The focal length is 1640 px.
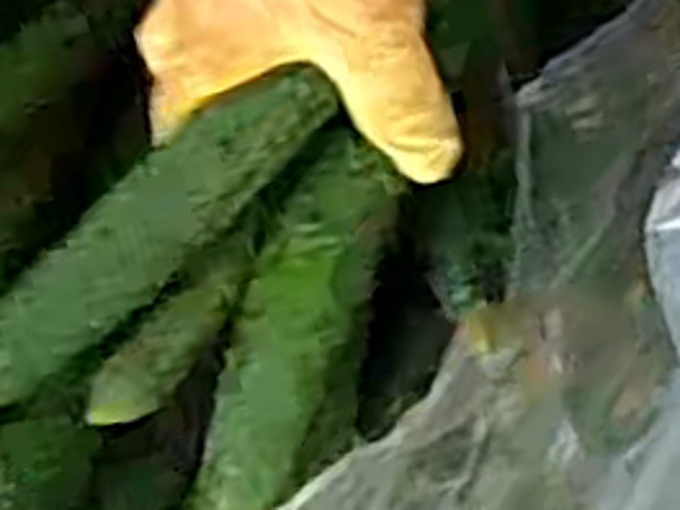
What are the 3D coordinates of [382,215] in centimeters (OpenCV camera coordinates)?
(1.2, -1.1, 47.2)

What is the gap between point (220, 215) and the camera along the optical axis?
18.39 inches

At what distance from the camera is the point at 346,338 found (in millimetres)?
471

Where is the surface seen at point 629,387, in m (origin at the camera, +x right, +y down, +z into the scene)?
(0.092, 0.042, 0.528)

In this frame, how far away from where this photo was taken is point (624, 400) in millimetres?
526

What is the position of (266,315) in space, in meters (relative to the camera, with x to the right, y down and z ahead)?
(-0.021, 0.017, 0.472)

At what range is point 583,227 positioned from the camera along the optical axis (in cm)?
52.4

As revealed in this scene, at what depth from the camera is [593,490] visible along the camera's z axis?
0.52 meters

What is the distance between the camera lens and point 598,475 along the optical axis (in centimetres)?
51.9

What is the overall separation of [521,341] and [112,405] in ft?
0.44

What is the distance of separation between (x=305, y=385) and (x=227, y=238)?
1.91 inches

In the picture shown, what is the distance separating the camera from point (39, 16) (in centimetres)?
52.9

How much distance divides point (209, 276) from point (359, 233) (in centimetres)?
4.6

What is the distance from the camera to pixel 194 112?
0.47m

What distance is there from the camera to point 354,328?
47.3cm
